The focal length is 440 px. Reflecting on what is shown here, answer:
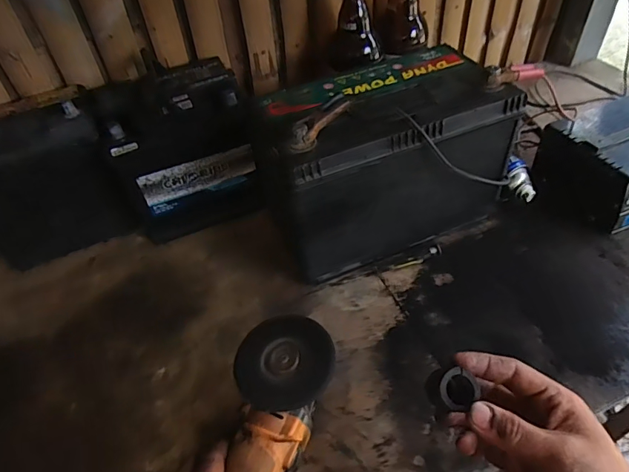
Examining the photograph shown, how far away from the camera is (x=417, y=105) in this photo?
20.58 inches

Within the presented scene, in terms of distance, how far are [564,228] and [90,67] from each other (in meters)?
0.739

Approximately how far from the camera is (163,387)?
517 mm

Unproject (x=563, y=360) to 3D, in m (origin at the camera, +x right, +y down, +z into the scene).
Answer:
(0.280, 0.140, 0.496)

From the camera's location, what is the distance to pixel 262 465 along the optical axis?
0.392 m

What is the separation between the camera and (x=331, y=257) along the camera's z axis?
0.574 metres

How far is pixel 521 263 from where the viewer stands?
601 millimetres

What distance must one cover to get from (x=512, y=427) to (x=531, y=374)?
0.054m

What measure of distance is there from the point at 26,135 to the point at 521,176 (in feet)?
2.255

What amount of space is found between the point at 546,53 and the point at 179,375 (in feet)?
3.315

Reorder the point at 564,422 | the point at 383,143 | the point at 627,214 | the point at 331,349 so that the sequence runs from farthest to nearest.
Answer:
the point at 627,214 → the point at 383,143 → the point at 331,349 → the point at 564,422

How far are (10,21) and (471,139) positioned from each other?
62.2cm

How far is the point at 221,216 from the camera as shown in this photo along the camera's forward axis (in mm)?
696

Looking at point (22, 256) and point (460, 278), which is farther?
point (22, 256)

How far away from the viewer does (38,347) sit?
0.573 m

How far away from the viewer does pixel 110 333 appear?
583 millimetres

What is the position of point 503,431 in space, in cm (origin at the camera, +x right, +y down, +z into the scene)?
(12.2, 12.6, 28.4)

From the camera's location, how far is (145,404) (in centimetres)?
51.0

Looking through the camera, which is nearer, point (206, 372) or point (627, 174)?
point (206, 372)

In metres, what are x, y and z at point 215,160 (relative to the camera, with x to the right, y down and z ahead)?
(-0.142, -0.108, 0.634)

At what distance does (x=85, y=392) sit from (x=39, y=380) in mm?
65

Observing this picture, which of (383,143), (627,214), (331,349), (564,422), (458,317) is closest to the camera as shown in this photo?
(564,422)
